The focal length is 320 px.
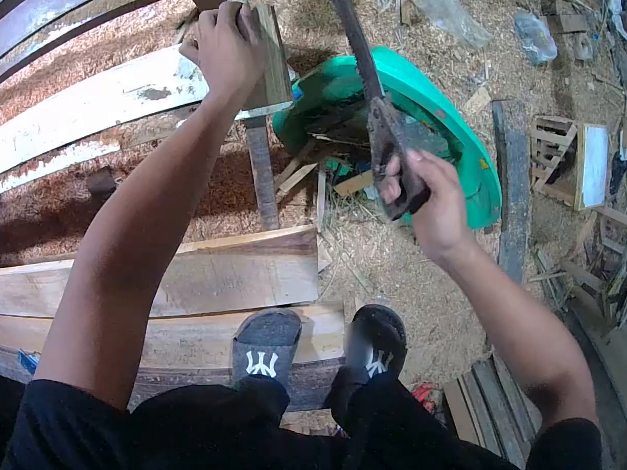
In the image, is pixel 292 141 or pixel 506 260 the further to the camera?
pixel 506 260

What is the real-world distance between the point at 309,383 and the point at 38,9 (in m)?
0.880

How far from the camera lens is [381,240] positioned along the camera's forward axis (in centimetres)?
109.0

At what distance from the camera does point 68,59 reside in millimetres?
668

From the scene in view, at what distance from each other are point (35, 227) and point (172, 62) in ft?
3.294

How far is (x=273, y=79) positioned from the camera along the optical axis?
1.209 feet

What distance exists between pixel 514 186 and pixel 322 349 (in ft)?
3.030

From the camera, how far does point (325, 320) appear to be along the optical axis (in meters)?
0.546

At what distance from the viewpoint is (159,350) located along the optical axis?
562 millimetres

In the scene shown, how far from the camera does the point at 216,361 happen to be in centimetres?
56.9

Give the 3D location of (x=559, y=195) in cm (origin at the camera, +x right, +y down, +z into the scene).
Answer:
(97.5, -13.1, 94.2)

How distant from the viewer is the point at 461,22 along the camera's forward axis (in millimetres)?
783

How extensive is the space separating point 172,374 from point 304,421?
0.955 meters

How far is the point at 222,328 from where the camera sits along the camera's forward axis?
54.9 centimetres

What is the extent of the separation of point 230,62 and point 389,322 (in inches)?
19.53

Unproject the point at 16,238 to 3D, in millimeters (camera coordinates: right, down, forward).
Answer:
(-1223, 41, 865)

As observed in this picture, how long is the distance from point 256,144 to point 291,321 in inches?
11.60

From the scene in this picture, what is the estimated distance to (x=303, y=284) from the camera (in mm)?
515

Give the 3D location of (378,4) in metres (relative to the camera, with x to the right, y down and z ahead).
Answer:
(0.232, -0.720, 0.784)
